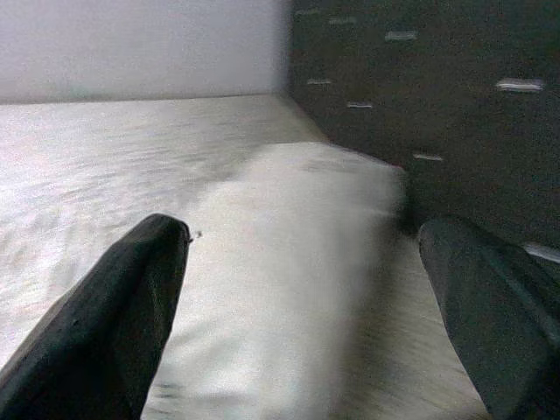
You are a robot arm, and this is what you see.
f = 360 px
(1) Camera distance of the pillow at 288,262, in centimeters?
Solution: It's 43.2cm away.
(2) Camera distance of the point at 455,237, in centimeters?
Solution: It's 8.8cm away.
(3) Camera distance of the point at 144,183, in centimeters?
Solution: It's 87.1cm away.
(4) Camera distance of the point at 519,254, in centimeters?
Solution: It's 7.6cm away.
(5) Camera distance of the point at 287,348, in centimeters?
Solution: It's 36.2cm away.
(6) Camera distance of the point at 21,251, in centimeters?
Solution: It's 65.9cm away.
